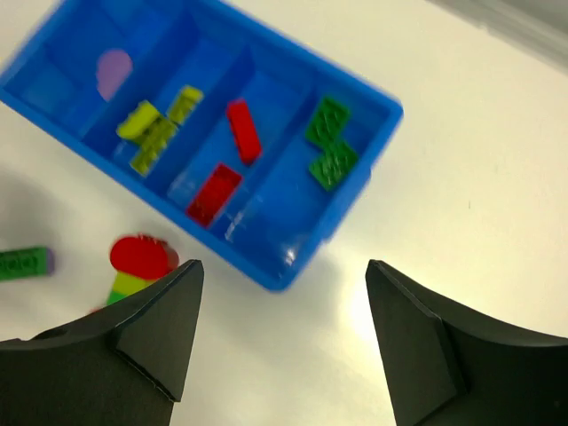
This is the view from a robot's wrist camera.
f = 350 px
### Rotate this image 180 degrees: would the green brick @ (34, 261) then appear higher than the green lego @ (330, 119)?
Yes.

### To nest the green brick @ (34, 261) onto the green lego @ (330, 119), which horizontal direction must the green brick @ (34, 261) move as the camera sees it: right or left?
Right.

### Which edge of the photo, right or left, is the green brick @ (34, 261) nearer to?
Left.

